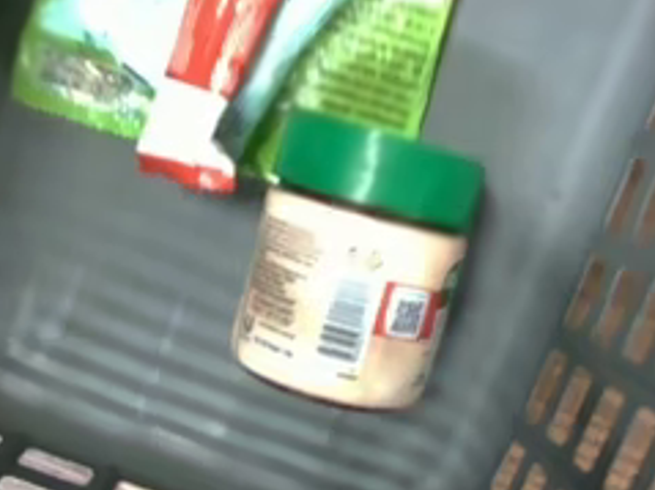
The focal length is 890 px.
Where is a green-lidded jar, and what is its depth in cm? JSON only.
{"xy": [376, 195], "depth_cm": 26.0}
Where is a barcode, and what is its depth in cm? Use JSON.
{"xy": [346, 318], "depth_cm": 26.5}
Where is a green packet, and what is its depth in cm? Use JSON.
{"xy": [365, 72], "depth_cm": 30.8}
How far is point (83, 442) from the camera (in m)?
0.332
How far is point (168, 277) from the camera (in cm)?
33.3
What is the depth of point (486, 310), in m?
0.331
